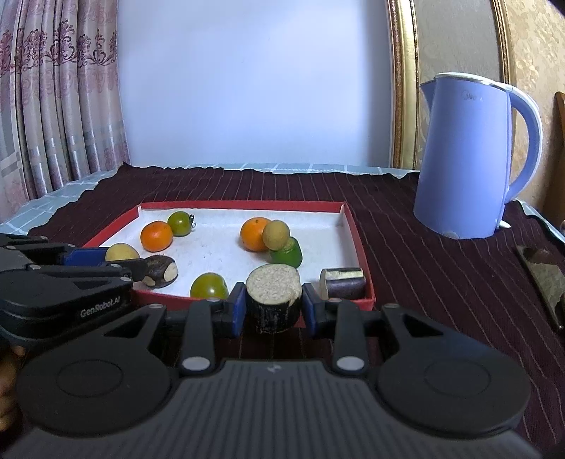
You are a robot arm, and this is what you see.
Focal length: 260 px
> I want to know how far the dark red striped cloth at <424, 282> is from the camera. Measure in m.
Maybe 0.236 meters.
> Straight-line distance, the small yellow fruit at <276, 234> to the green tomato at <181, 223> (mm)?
It comes to 153 millimeters.
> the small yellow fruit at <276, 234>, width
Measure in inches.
About 1.1 inches.
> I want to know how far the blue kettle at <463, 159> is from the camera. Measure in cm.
27.5 centimeters or so.
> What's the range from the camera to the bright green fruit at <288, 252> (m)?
Depth: 0.261 meters.
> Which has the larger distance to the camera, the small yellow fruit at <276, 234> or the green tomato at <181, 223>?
The green tomato.
